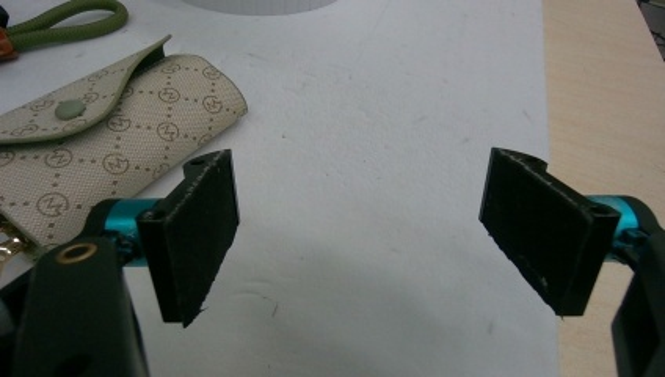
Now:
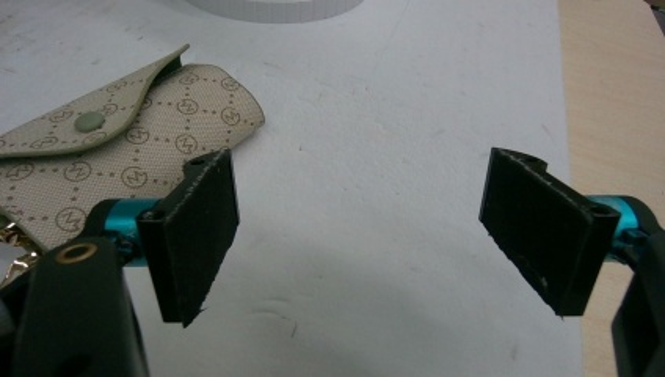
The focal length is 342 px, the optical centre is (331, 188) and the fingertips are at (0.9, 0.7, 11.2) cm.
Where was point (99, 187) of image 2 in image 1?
[80, 174]
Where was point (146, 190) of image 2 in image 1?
[129, 176]
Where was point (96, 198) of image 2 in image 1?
[77, 184]
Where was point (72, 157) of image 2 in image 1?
[53, 145]
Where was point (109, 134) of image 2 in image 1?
[89, 121]
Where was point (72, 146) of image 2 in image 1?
[53, 133]
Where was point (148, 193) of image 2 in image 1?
[131, 179]
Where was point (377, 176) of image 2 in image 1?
[359, 162]
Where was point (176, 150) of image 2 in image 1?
[158, 137]
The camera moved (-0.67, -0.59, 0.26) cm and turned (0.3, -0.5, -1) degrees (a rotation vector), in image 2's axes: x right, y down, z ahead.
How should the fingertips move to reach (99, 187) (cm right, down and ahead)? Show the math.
Match in image 1: (80, 174)
Lens distortion: small, but the point shifts too little to triangulate reliably
Depth ≈ 12.2 cm
Right of the camera = (x − centre x) × depth ÷ focal length = (99 − 331) × 12.2 ÷ 342 = -8.3 cm
Down from the camera = (y − centre y) × depth ÷ focal length = (187 − 188) × 12.2 ÷ 342 = 0.0 cm
Offset = (right, down, depth) − fingertips = (-8.3, 0.0, 12.2) − (0.9, 0.7, 11.2) = (-9.2, -0.7, 1.0) cm
Between the fingers? no
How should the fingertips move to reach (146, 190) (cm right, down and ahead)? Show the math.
Match in image 1: (129, 176)
Lens distortion: small
With the camera's turn undone = (129, 176) rotated by (-0.3, 0.5, 1) degrees = (133, 174)
Disparity in y = 174 − 190 = -16 px
Pixels from centre = 174 − 188 = -14 px
Depth = (focal length × move down − pixels from centre × move ahead) ÷ disparity = (342 × (-0.59) − (-14) × 0.26) ÷ (-16) = (-201.78 − (-3.64)) ÷ (-16) = -198.14 ÷ (-16) = 12.4 cm
Right of the camera = (x − centre x) × depth ÷ focal length = (146 − 331) × 12.4 ÷ 342 = -6.7 cm
Down from the camera = (y − centre y) × depth ÷ focal length = (190 − 188) × 12.4 ÷ 342 = 0.1 cm
Offset = (right, down, depth) − fingertips = (-6.7, 0.1, 12.4) − (0.9, 0.7, 11.2) = (-7.6, -0.6, 1.2) cm
Between the fingers? no
